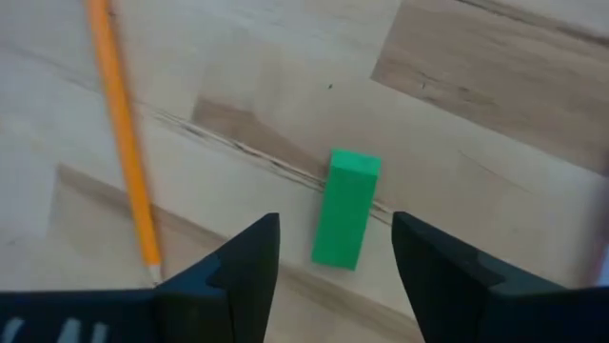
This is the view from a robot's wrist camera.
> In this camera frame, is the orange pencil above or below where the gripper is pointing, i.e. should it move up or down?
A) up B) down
A)
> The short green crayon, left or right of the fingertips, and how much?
right by 0.4 cm
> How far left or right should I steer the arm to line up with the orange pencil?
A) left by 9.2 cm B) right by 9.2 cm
A)
